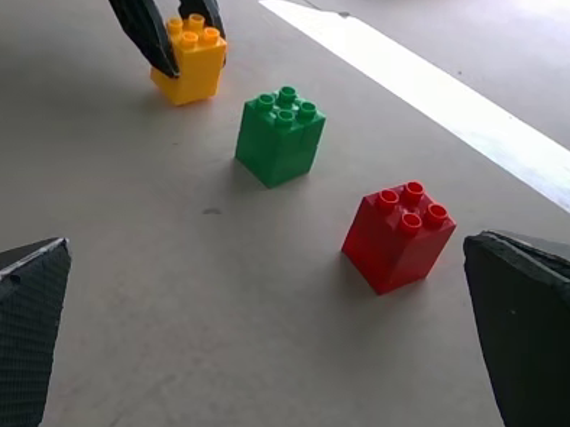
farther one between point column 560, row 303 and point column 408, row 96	point column 408, row 96
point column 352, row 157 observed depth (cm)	32.3
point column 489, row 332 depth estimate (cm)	9.6
